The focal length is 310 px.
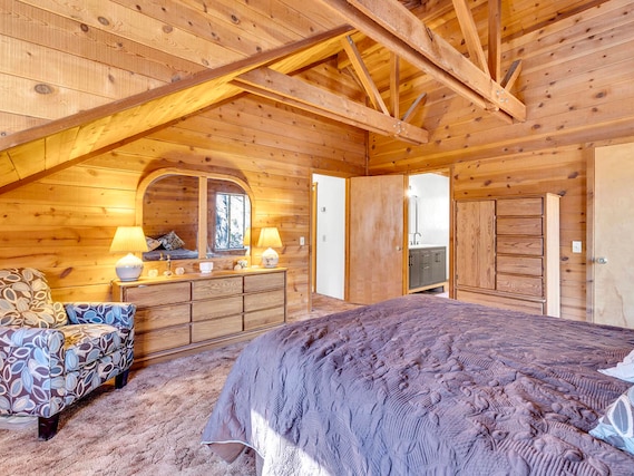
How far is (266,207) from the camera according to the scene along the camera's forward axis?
13.6 ft

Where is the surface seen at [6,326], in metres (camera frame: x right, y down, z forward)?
(-1.98, 0.56, 2.01)

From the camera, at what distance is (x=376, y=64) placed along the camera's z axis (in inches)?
189

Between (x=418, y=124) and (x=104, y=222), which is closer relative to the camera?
(x=104, y=222)

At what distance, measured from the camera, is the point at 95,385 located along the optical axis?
213 centimetres

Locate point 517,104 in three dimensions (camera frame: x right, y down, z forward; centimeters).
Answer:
(216, -144, 337)

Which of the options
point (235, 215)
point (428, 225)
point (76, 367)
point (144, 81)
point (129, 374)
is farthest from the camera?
point (428, 225)

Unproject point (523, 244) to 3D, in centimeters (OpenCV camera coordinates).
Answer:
(203, 7, 308)

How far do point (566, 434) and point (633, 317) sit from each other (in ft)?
9.54

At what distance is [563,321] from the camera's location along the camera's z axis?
189cm

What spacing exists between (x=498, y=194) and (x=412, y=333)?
2.88 m

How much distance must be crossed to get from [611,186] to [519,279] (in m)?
1.15

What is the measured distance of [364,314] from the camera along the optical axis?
6.43 feet

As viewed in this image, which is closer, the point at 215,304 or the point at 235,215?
the point at 215,304

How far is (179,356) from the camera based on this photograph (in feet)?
9.94

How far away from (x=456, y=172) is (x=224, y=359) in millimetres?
3561

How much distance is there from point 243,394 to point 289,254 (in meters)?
2.91

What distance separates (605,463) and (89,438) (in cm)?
239

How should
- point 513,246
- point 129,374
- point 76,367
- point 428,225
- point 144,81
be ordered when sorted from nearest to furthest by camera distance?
point 144,81, point 76,367, point 129,374, point 513,246, point 428,225

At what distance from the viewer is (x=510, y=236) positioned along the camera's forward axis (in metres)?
3.17

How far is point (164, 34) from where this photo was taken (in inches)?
64.8

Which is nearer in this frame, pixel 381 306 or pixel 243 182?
pixel 381 306

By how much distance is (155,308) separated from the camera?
113 inches
